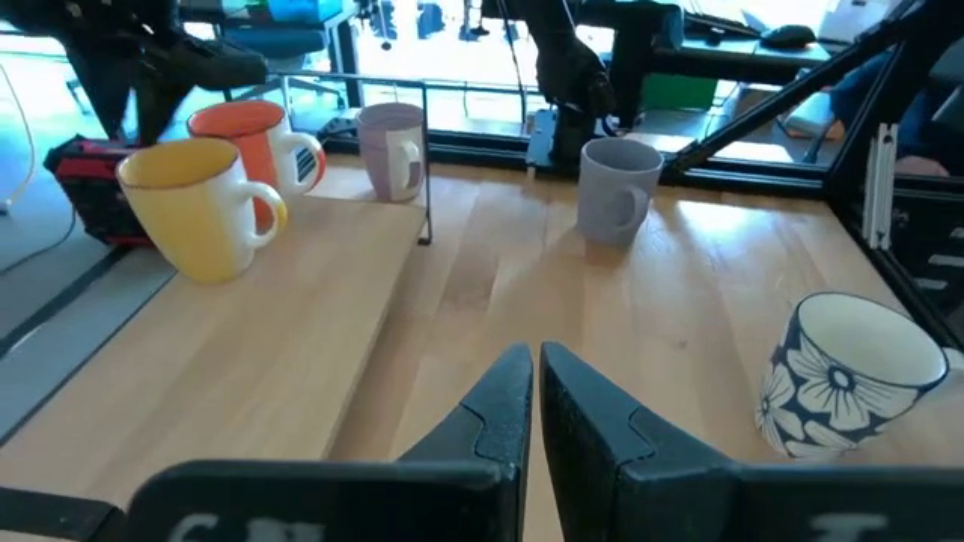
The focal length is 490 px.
- required lateral move for the blue-and-white patterned mug: Right
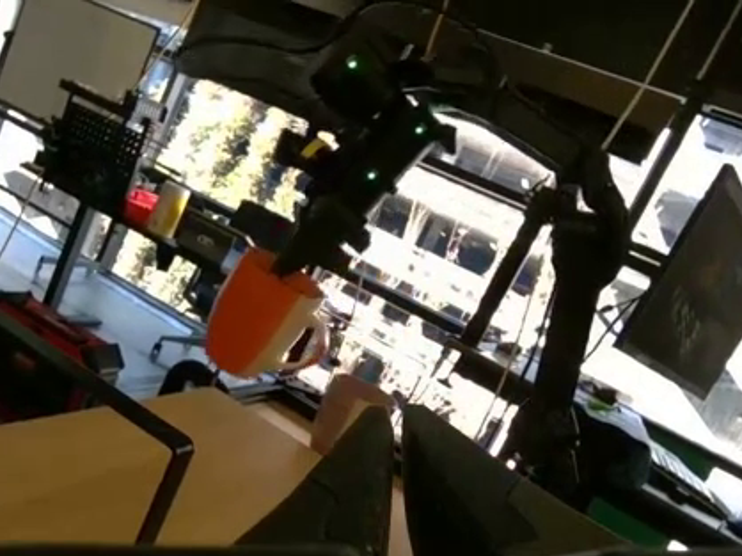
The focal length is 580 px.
- required lateral move for the mug at (265, 311): Left
